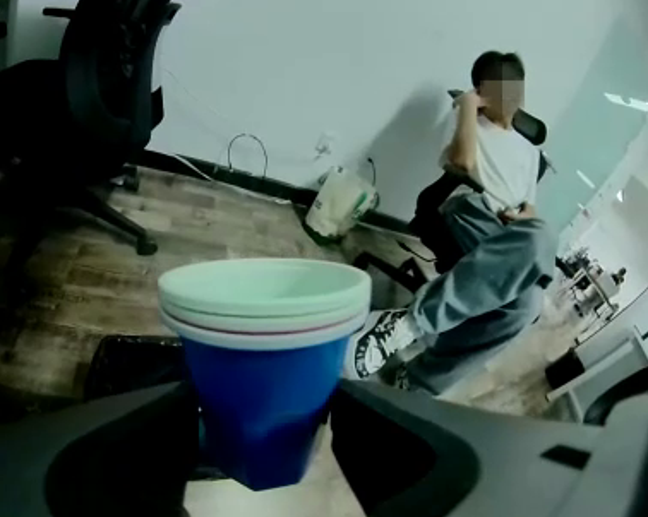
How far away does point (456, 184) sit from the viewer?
2.978 feet

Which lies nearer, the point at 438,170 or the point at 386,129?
the point at 386,129

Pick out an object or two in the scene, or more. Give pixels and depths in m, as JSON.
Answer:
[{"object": "nested cups", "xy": [264, 370], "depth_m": 0.060}, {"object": "black office chair", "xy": [90, 77], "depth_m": 0.271}]

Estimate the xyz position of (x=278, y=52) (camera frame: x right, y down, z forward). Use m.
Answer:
(-0.138, -0.792, 0.828)

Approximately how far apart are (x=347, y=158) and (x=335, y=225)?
0.39m

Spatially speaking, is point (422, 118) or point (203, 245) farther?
point (422, 118)

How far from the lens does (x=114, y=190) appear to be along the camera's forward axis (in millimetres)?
785

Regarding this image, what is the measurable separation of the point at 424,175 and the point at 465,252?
0.90 meters

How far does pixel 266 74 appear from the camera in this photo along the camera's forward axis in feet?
2.88

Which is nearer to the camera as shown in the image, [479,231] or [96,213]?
[96,213]

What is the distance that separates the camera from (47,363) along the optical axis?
14.08 inches

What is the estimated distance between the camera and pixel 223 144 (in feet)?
3.39

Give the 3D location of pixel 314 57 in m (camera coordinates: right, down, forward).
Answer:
(-0.004, -0.802, 0.890)

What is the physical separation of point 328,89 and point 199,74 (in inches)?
21.02

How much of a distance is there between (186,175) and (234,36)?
25.22 inches

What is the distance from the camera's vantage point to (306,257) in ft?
3.69

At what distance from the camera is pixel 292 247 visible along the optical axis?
1124 millimetres

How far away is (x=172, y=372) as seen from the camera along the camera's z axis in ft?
1.18
